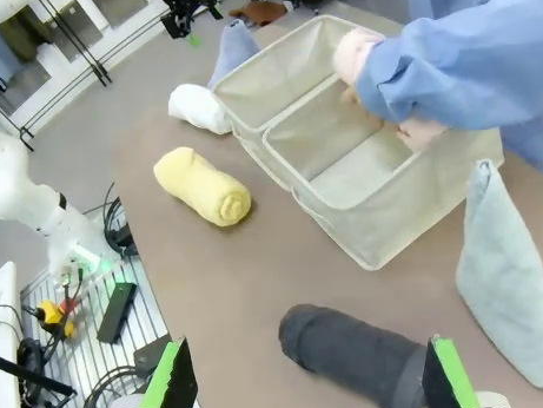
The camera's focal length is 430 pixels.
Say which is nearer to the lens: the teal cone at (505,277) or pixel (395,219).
teal cone at (505,277)

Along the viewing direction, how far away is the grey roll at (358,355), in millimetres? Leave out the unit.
435

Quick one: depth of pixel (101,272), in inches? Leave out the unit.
40.7

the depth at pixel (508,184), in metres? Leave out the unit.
0.558

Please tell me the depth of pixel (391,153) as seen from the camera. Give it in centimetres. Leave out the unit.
68.3

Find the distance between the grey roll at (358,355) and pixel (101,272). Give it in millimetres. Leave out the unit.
800

